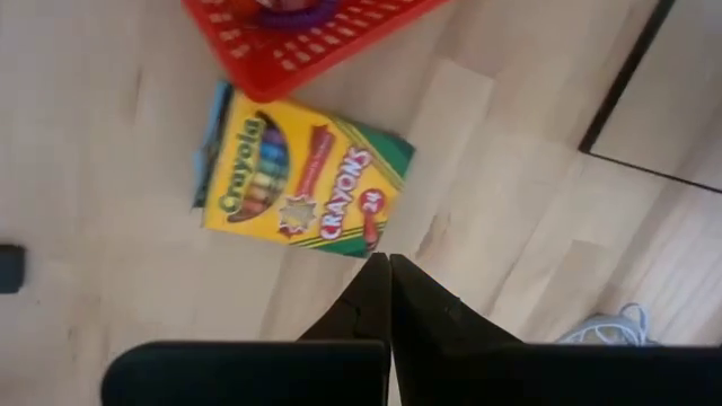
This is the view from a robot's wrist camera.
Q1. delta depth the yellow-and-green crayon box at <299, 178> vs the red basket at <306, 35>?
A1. 2.8 centimeters

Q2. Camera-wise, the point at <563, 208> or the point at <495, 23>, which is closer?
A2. the point at <495, 23>

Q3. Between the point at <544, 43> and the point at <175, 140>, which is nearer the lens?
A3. the point at <175, 140>

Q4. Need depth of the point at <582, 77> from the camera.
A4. 24.2 centimeters

